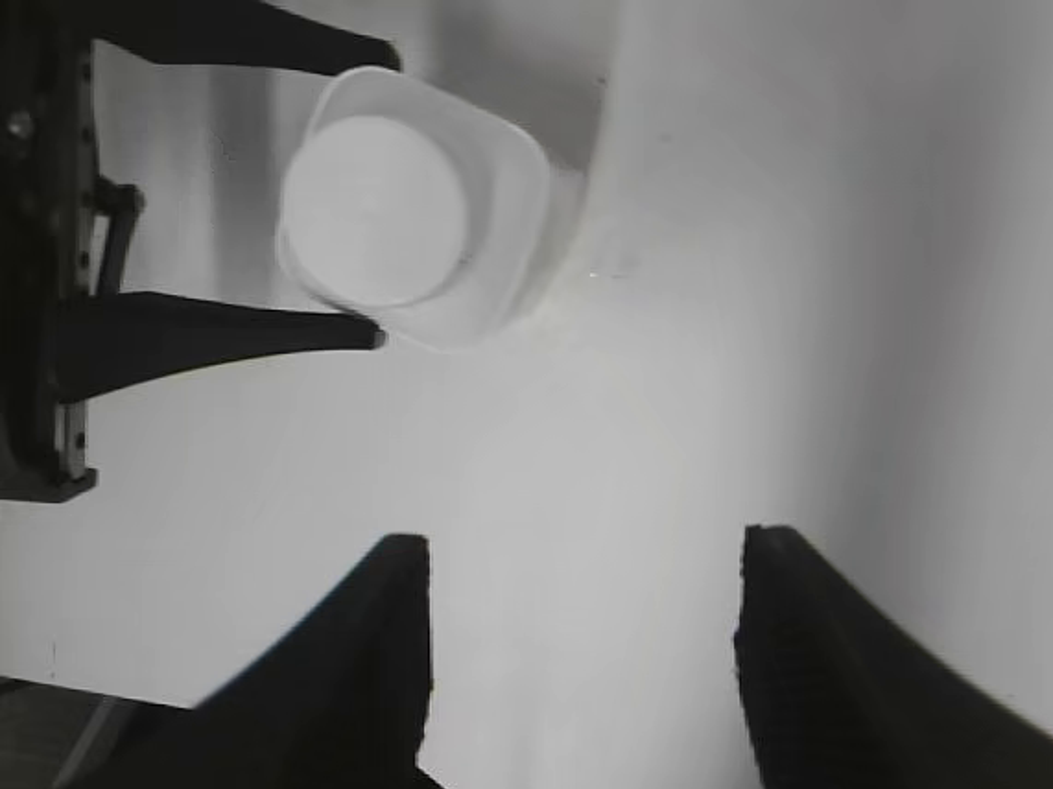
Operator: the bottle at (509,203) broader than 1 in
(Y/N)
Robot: Y
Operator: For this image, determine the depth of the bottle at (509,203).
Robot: 0.203 m
